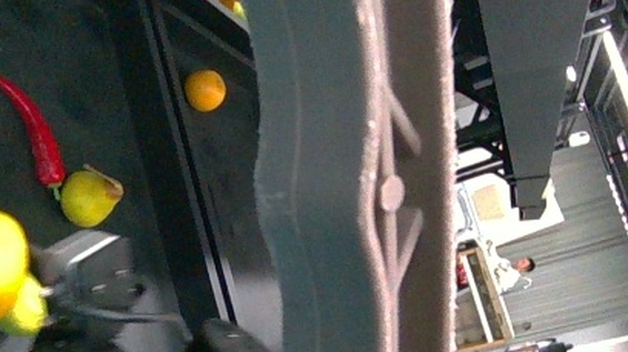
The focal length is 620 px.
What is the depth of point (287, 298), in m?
0.067
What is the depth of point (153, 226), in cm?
96.1
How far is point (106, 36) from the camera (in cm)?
100.3
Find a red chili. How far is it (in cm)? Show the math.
Pixel: (33, 131)
Endpoints: (8, 78), (58, 184)
Size in the image = sqrt((58 - 8)^2 + (184 - 78)^2) = 117 px
Real size: about 13.9 cm
Distance from the camera = focal length * real size / size in the image = 620 * 13.9 / 117 = 73.7 cm
